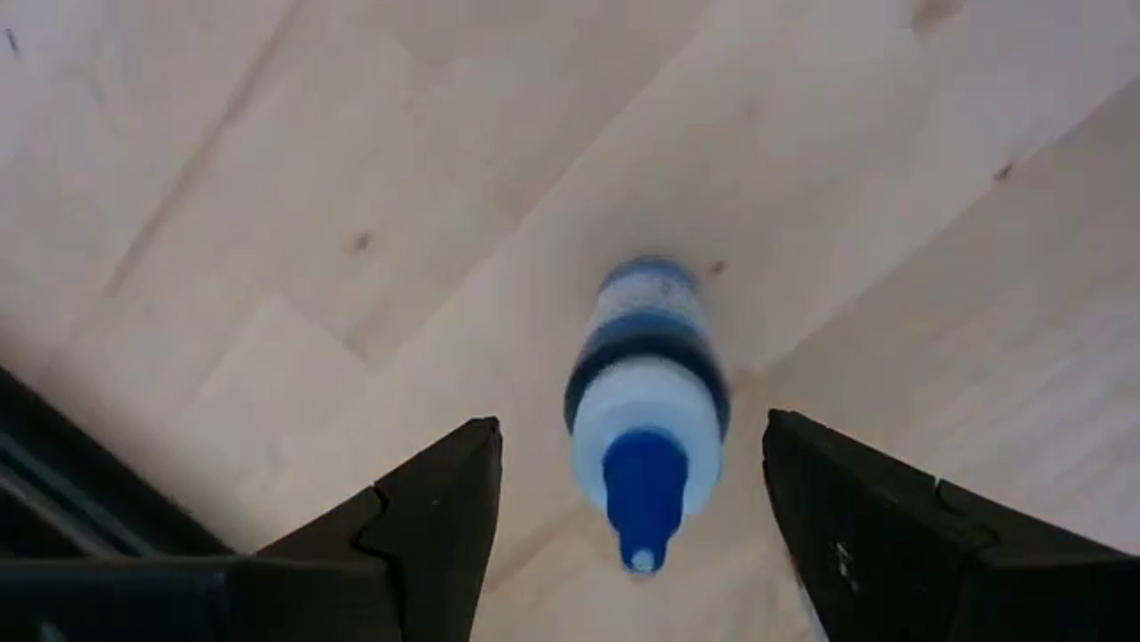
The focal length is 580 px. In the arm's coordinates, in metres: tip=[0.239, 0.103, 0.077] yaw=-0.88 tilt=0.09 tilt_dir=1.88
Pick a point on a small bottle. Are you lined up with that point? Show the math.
Small bottle: pixel (647, 391)
Where the gripper would land: (628, 427)
Offset right in the image ≈ 0.003 m
Offset up in the image ≈ 0.010 m
Image right, in the arm's axes = (cos(yaw), sin(yaw)) = (cos(-0.88), sin(-0.88)) = (0.637, -0.771)
Image up, in the arm's axes = (-sin(yaw), cos(yaw)) = (0.771, 0.637)
Move = offset right * image right + offset up * image up = 0.003 * (0.637, -0.771) + 0.010 * (0.771, 0.637) = (0.010, 0.004) m
New position = tip + move = (0.239, 0.103) + (0.010, 0.004) = (0.249, 0.107) m
Length of the move = sqrt(0.010^2 + 0.004^2) = 0.011 m
Lined up (within 0.02 m)? 0.011 < 0.02, so yes
